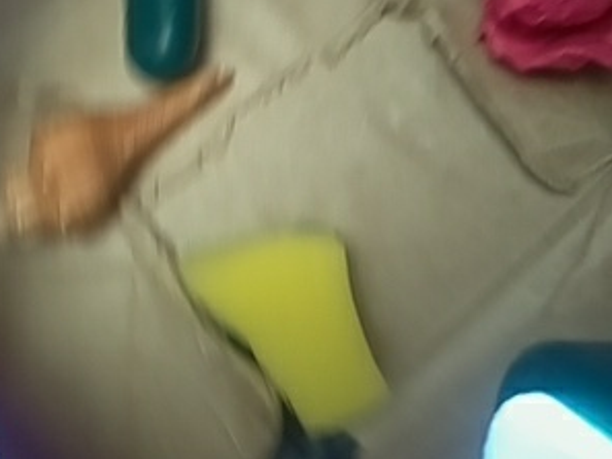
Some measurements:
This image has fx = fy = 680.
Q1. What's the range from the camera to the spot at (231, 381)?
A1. Close to 202 mm.

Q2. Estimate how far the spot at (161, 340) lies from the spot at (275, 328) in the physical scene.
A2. Roughly 44 mm.

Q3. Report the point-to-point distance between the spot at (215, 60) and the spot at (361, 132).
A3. That's roughly 52 mm.

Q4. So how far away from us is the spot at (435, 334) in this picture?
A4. About 219 mm.

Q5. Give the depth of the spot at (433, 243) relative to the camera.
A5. About 218 mm from the camera.

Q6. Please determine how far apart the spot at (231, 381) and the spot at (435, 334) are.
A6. My estimate is 65 mm.

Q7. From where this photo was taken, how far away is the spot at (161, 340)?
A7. Around 211 mm.

